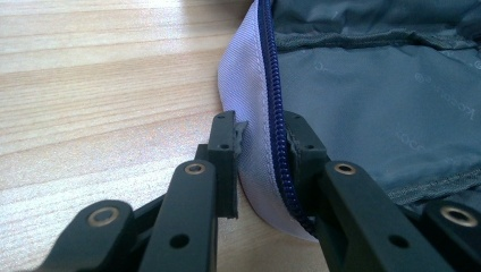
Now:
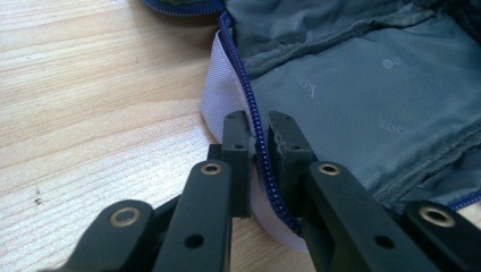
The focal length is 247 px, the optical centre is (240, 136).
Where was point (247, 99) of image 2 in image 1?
moved
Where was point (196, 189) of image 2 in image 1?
on the gripper
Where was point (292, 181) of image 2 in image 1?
on the gripper
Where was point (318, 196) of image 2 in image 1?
on the gripper
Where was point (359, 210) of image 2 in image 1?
on the gripper
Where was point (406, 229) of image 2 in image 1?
on the gripper
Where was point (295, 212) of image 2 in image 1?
on the gripper
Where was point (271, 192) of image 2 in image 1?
on the gripper
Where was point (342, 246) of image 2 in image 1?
on the gripper
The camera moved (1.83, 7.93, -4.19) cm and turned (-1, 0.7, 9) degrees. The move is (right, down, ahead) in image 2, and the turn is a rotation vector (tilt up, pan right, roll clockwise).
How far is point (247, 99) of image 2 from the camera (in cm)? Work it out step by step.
In image 1: it moved, so can't triangulate
Estimated depth ≈ 9.2 cm
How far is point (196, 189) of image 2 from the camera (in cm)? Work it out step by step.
In image 1: it moves with the camera, so can't triangulate
Estimated depth ≈ 6.5 cm
